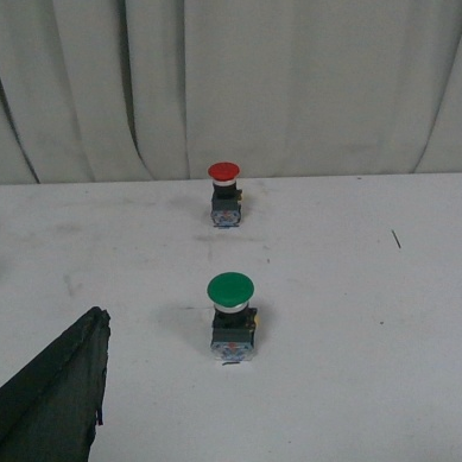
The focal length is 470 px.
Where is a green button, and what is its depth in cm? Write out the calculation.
Position in the image: (232, 289)
Edge pixels: (208, 289), (253, 289)
Apparent size = 253 - 208 = 45 px
Actual size ≈ 3.7 cm
Distance from the camera = focal length · actual size / apparent size = 470 · 3.7 / 45 = 38.6 cm
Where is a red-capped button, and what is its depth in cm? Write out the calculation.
Position in the image: (221, 172)
Edge pixels: (208, 171), (239, 171)
Apparent size = 239 - 208 = 31 px
Actual size ≈ 3.7 cm
Distance from the camera = focal length · actual size / apparent size = 470 · 3.7 / 31 = 56.1 cm
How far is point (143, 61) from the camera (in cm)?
58.4
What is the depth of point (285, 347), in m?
0.43
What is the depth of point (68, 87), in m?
0.62
